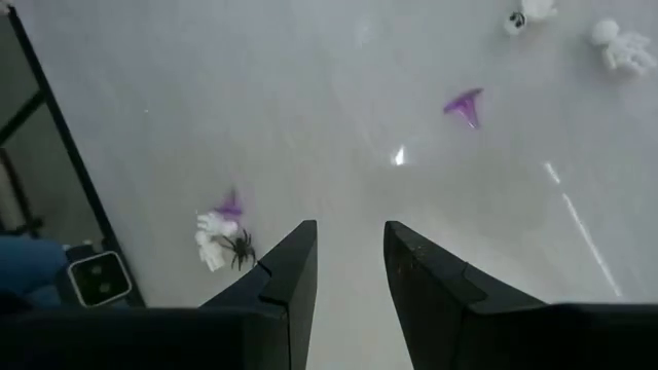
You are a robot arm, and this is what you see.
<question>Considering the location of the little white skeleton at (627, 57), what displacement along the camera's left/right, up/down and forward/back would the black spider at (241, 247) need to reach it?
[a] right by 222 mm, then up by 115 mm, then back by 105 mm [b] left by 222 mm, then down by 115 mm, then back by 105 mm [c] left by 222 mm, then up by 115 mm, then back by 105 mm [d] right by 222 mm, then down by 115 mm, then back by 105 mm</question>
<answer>a</answer>
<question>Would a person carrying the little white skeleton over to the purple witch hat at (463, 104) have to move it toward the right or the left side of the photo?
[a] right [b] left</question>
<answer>b</answer>
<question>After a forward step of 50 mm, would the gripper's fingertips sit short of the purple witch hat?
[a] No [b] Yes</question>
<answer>b</answer>
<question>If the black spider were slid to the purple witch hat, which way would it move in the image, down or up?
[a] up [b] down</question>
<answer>a</answer>
